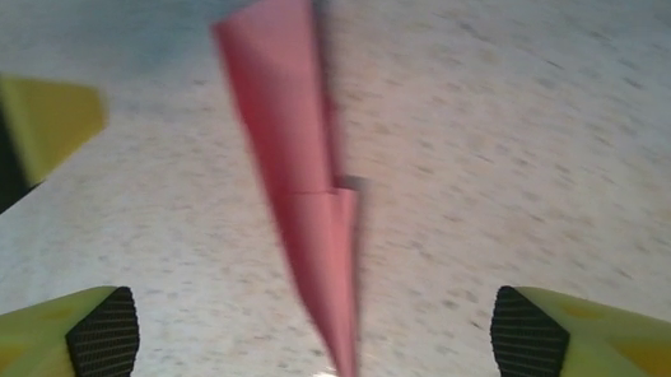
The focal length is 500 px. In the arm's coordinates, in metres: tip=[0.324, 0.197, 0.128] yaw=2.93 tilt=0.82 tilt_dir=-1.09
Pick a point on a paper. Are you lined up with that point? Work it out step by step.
Paper: pixel (268, 40)
Spot straight below the gripper: (492, 252)
Offset right in the picture ≈ -0.106 m
Offset up in the picture ≈ 0.104 m
Picture right, in the arm's axes = (cos(yaw), sin(yaw)) = (cos(2.93), sin(2.93)) = (-0.978, 0.210)
Picture up, in the arm's axes = (-sin(yaw), cos(yaw)) = (-0.210, -0.978)
Move = offset right * picture right + offset up * picture up = -0.106 * (-0.978, 0.210) + 0.104 * (-0.210, -0.978) = (0.082, -0.124) m
Goal = tip + move = (0.324, 0.197) + (0.082, -0.124) = (0.406, 0.073) m
Distance to move = sqrt(0.082^2 + (-0.124)^2) = 0.149 m
Lined up (within 0.02 m)? 0.149 >= 0.02, so no
